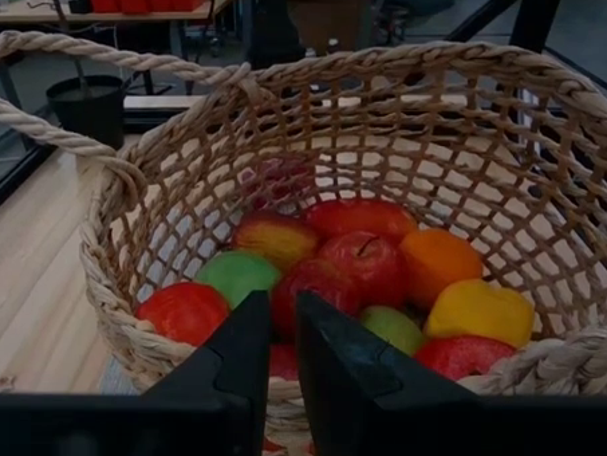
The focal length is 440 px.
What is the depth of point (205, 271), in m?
0.333
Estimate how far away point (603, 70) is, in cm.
332.1
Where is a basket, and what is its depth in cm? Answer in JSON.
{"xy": [493, 145], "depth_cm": 30.6}
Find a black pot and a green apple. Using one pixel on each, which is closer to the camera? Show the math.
Black pot: pixel (89, 116), depth ≈ 65.3 cm
Green apple: pixel (237, 272), depth ≈ 32.9 cm
Comparison: 32.9 < 65.3
Closer to the camera: green apple
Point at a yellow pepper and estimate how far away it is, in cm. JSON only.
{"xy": [479, 309], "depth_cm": 29.9}
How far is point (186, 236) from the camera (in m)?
0.330
